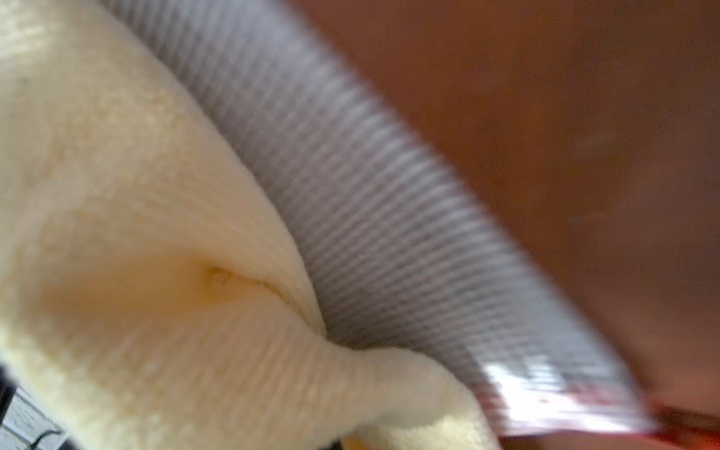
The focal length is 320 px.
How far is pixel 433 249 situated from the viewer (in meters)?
0.070

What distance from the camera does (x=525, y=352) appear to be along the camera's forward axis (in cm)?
7.8

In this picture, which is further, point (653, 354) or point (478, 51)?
point (653, 354)

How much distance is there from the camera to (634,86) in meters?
0.047

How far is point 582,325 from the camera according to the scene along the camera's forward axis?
0.070 meters

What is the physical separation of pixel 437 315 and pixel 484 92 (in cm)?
4.7

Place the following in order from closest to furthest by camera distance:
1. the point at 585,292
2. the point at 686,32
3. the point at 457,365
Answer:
1. the point at 686,32
2. the point at 585,292
3. the point at 457,365

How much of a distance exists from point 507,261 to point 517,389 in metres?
0.038

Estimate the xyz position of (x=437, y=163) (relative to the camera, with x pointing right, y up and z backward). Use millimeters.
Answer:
(13, 10, -59)

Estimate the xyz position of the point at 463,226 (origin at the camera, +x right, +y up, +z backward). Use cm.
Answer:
(1.9, 0.0, -6.5)

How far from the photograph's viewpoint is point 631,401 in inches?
3.03

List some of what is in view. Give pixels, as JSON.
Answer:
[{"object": "bag", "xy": [358, 188]}]

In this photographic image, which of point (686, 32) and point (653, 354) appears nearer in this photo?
point (686, 32)

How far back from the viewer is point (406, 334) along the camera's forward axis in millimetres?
87

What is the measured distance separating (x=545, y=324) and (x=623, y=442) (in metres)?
0.038

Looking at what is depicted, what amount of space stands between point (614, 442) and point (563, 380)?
22 mm

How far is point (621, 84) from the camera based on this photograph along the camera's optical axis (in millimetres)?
47

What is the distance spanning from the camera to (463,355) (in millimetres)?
85
